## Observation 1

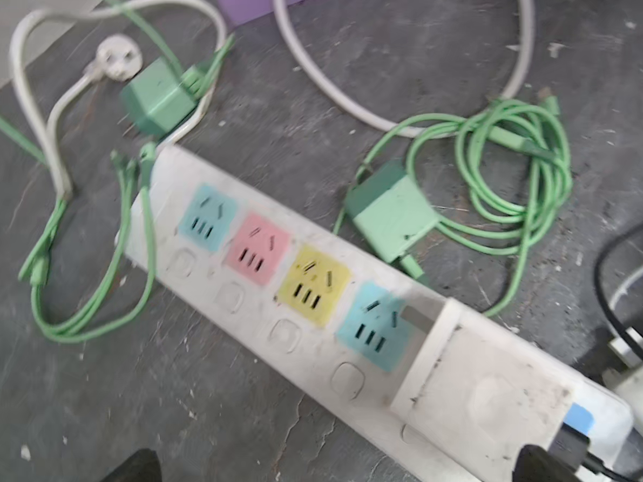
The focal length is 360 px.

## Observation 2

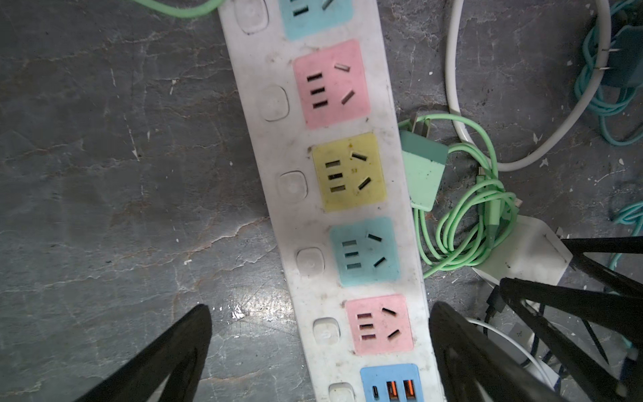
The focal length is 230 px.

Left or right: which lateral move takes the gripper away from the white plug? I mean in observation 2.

left

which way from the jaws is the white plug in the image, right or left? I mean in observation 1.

left

